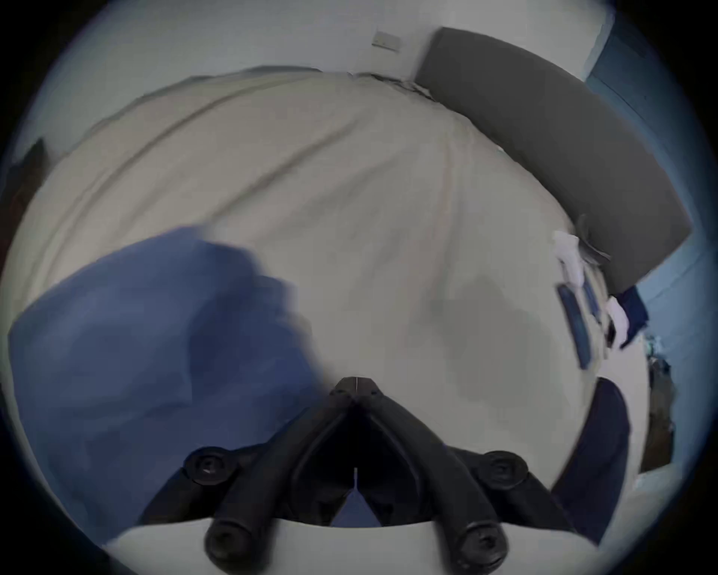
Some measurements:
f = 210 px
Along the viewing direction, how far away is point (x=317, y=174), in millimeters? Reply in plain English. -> In camera coordinates, point (x=317, y=174) has a depth of 185 mm.
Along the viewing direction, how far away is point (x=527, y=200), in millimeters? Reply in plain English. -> In camera coordinates, point (x=527, y=200) has a depth of 352 mm.
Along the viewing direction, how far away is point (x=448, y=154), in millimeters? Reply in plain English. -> In camera coordinates, point (x=448, y=154) has a depth of 301 mm.
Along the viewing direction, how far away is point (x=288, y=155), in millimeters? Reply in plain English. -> In camera coordinates, point (x=288, y=155) has a depth of 186 mm.
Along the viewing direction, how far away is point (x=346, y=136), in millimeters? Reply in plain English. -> In camera coordinates, point (x=346, y=136) has a depth of 234 mm.
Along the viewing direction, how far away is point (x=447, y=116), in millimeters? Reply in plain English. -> In camera coordinates, point (x=447, y=116) has a depth of 496 mm.
